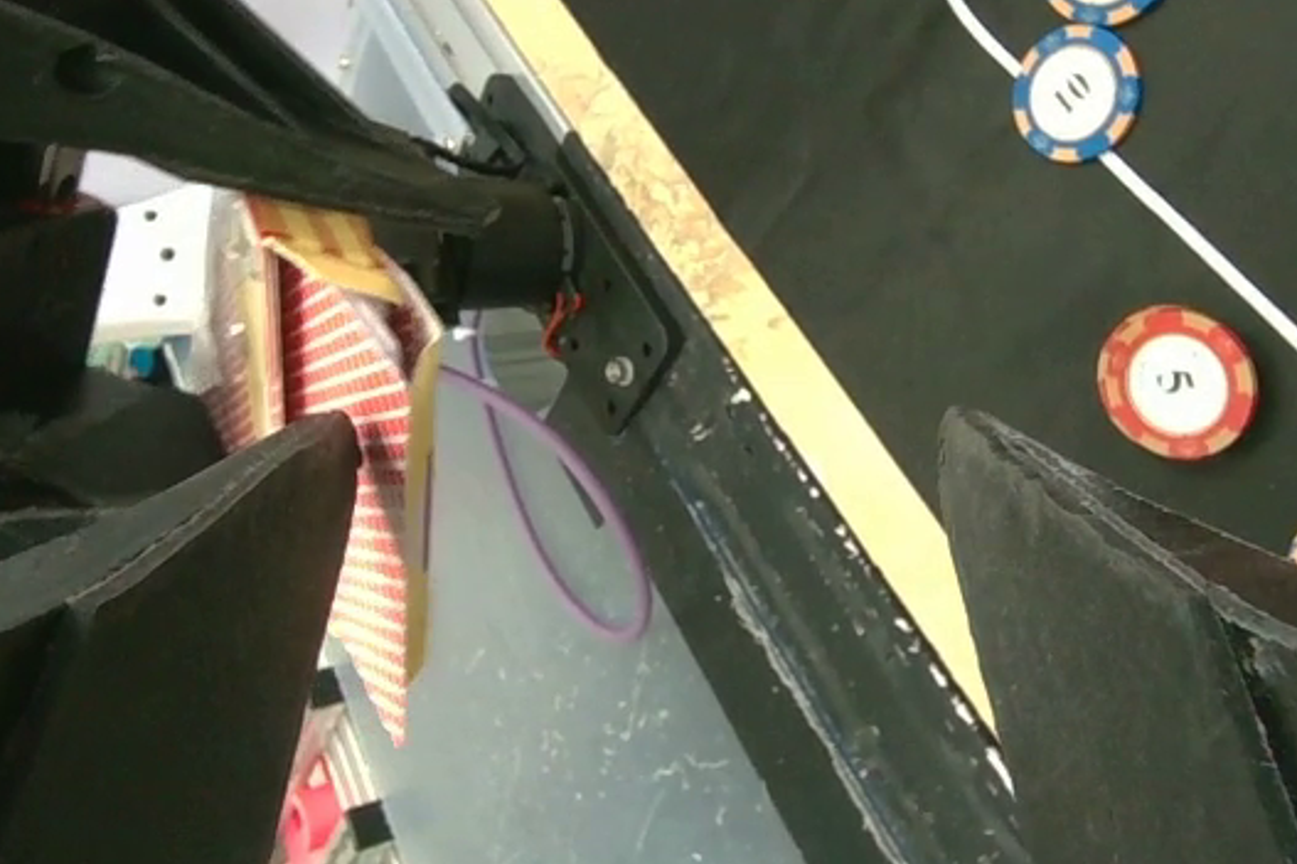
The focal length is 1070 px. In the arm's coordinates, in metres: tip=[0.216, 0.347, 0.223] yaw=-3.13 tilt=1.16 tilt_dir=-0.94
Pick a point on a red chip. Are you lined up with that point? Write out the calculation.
Red chip: pixel (1177, 375)
Going straight down, the gripper lands at: (1287, 417)
Error right in the image: about -0.022 m
Error up in the image: about 0.010 m
Image right, in the arm's axes = (cos(yaw), sin(yaw)) = (cos(-3.13), sin(-3.13)) = (-1.000, -0.012)
Image up, in the arm's axes = (-sin(yaw), cos(yaw)) = (0.012, -1.000)
Move = error right * image right + error up * image up = -0.022 * (-1.000, -0.012) + 0.010 * (0.012, -1.000) = (0.022, -0.010) m
New position = tip + move = (0.216, 0.347) + (0.022, -0.010) = (0.238, 0.337) m
Distance to move = sqrt(0.022^2 + (-0.010)^2) = 0.024 m
Lined up (within 0.02 m)? 0.024 >= 0.02, so no
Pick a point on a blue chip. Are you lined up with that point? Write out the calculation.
Blue chip: pixel (1076, 84)
Going straight down, the gripper lands at: (1287, 417)
Error right in the image: about -0.052 m
Error up in the image: about 0.095 m
Image right, in the arm's axes = (cos(yaw), sin(yaw)) = (cos(-3.13), sin(-3.13)) = (-1.000, -0.012)
Image up, in the arm's axes = (-sin(yaw), cos(yaw)) = (0.012, -1.000)
Move = error right * image right + error up * image up = -0.052 * (-1.000, -0.012) + 0.095 * (0.012, -1.000) = (0.053, -0.094) m
New position = tip + move = (0.216, 0.347) + (0.053, -0.094) = (0.269, 0.253) m
Distance to move = sqrt(0.053^2 + (-0.094)^2) = 0.108 m
Lined up (within 0.02 m)? 0.108 >= 0.02, so no
